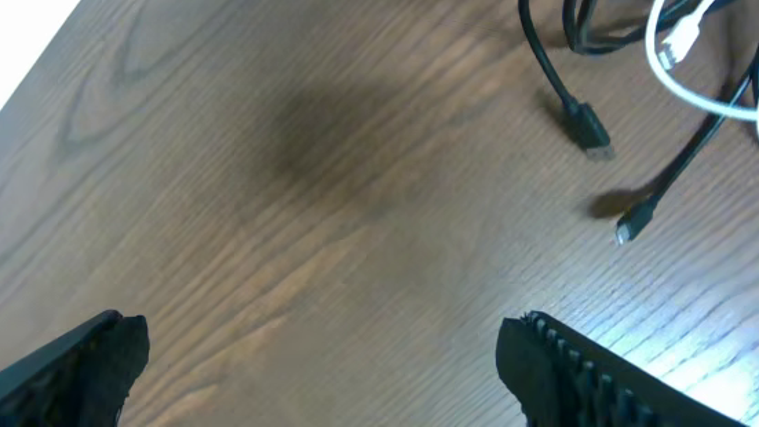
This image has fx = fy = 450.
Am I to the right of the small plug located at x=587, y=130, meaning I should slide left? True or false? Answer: false
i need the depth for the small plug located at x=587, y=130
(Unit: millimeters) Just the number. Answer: 251
